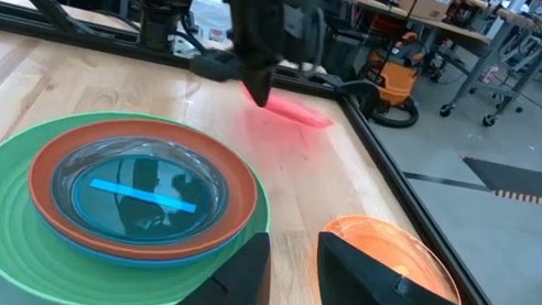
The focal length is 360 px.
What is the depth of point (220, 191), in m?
0.345
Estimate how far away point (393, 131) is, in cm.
282.0
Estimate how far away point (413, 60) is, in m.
2.926
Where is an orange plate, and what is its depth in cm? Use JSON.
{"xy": [159, 129], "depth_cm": 38.8}
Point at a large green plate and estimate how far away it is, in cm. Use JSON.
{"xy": [107, 289], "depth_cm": 26.5}
